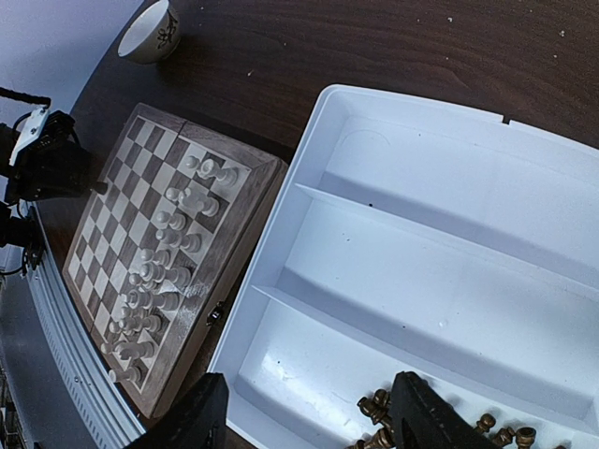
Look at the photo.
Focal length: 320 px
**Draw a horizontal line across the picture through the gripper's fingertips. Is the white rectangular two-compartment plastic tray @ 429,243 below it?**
no

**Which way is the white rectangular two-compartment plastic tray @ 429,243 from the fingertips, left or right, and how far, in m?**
0.084 right

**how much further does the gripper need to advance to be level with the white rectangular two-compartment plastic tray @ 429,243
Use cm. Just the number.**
12.1

